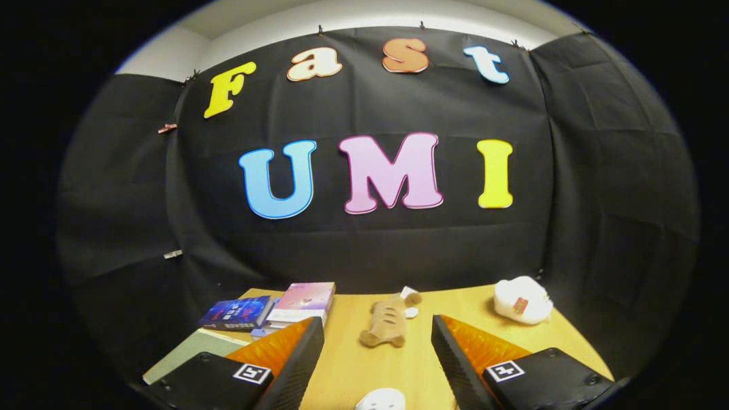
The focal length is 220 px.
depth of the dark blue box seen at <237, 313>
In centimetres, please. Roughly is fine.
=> ~53 cm
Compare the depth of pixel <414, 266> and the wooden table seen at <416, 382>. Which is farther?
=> Pixel <414, 266>
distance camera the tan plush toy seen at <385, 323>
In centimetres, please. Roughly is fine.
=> ~48 cm
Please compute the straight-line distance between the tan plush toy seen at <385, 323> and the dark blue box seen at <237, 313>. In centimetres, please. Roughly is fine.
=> ~46 cm
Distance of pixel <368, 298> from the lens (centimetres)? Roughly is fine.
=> ~71 cm
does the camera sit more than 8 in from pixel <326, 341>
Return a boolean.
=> True
